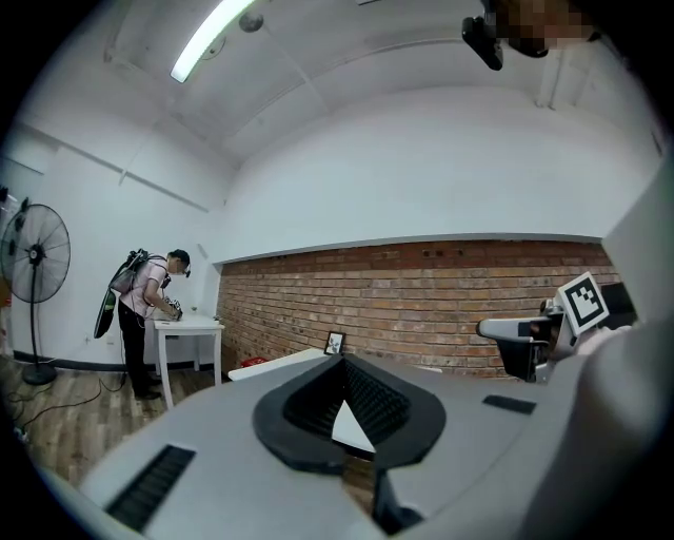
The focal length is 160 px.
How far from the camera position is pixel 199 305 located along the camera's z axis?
1620mm

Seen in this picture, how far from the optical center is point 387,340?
32.71 inches

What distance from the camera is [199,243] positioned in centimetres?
169.9

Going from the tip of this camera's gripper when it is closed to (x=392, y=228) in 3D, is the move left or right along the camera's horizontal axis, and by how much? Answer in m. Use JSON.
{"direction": "right", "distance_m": 0.276}

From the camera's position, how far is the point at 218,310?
1.737 meters

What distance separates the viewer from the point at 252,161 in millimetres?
1953

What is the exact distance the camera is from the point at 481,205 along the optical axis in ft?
2.003

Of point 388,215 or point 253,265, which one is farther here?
point 253,265

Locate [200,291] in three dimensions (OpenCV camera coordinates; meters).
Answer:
(-1.794, 0.259, 1.671)

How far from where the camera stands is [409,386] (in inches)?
2.45

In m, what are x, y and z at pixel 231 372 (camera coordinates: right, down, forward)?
(-0.438, 0.411, 0.508)

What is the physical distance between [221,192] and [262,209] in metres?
1.281

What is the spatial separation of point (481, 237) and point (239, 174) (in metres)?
3.035

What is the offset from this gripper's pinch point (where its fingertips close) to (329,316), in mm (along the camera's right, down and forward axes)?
(-74, 246, 914)

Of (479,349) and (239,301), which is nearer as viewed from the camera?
(479,349)

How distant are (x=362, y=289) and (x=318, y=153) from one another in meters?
1.264

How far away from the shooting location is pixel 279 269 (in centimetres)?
133.6

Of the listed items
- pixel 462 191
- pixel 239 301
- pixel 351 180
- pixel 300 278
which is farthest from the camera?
pixel 239 301

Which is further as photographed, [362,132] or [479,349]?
[362,132]

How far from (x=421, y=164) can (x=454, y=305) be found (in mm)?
843

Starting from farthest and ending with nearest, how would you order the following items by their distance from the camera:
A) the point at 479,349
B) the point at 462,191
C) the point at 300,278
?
the point at 300,278 → the point at 462,191 → the point at 479,349

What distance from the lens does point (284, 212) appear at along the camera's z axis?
1249 mm

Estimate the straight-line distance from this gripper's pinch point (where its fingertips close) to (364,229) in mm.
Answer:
838

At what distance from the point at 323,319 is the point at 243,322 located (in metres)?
0.968

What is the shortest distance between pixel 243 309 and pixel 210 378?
0.995 meters

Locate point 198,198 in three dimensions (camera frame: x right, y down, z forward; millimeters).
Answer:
(-1922, -997, 1640)

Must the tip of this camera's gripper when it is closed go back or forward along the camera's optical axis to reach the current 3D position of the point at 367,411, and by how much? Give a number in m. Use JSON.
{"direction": "back", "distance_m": 0.034}
